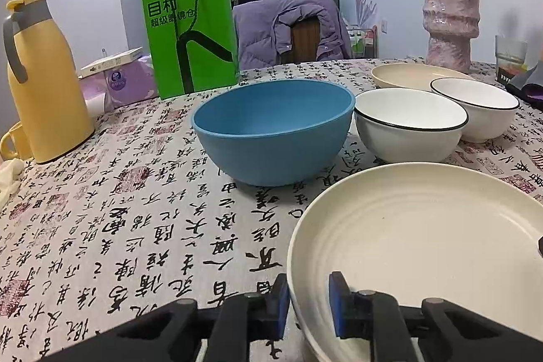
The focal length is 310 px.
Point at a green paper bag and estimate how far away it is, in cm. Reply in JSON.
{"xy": [187, 8], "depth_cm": 48.7}
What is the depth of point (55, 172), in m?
0.37
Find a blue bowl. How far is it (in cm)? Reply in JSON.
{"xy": [293, 144], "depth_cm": 22.5}
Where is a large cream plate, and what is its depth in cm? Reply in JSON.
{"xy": [410, 230], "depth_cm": 21.3}
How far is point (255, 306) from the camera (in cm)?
9.9
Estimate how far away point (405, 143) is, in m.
0.26
